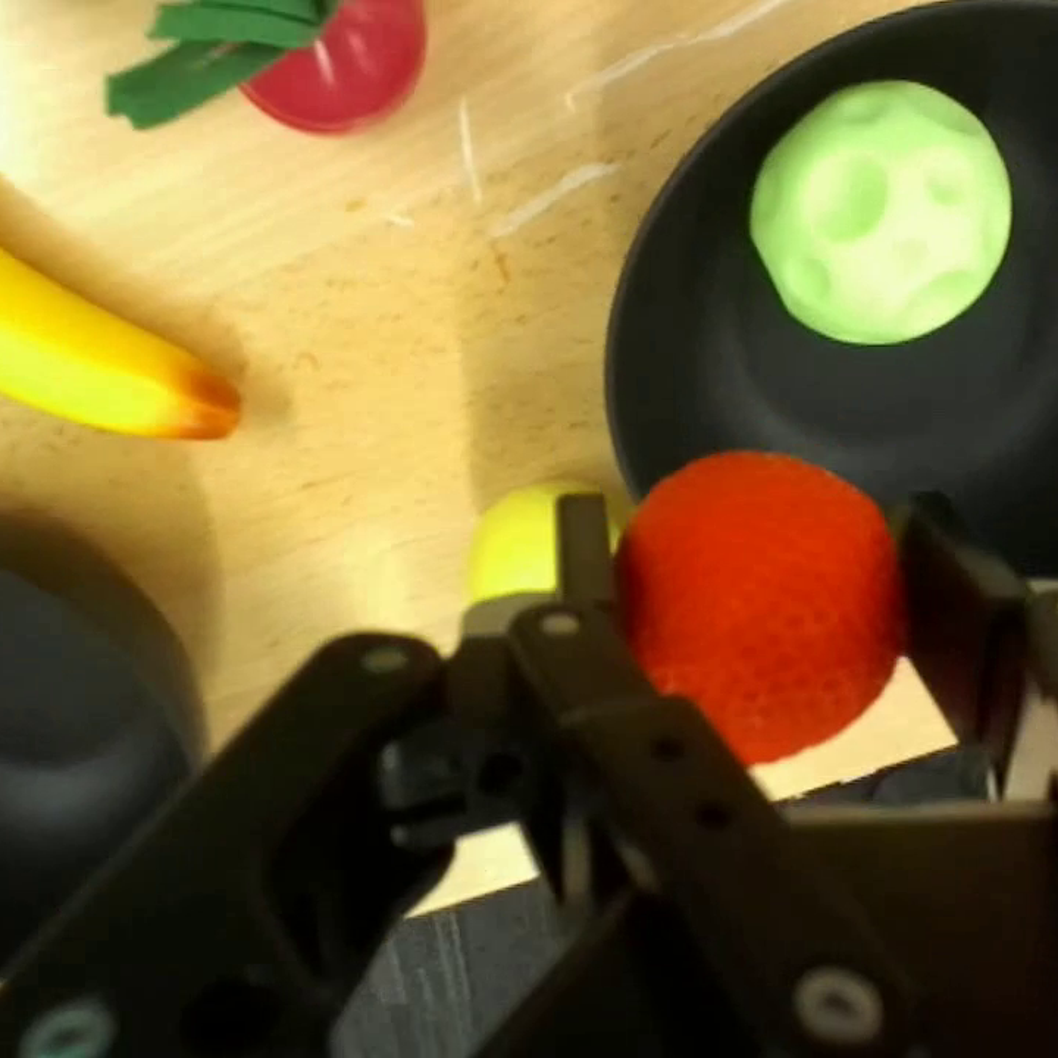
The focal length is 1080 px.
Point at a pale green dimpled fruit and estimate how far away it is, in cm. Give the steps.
Position in the image: (879, 196)
Endpoints: (767, 270), (998, 154)
Apparent size = √((998 − 767)² + (270 − 154)²) = 258 px
Actual size ≈ 6.1 cm
Distance from the camera = focal length × actual size ÷ apparent size = 1080 × 6.1 ÷ 258 = 25.5 cm
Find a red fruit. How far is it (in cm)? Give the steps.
Position in the image: (756, 560)
Endpoints: (648, 495), (879, 691)
Apparent size = √((879 − 648)² + (691 − 495)²) = 303 px
Actual size ≈ 4.3 cm
Distance from the camera = focal length × actual size ÷ apparent size = 1080 × 4.3 ÷ 303 = 15.3 cm
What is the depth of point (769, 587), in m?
0.145
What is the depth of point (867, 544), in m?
0.152
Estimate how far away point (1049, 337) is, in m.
0.327
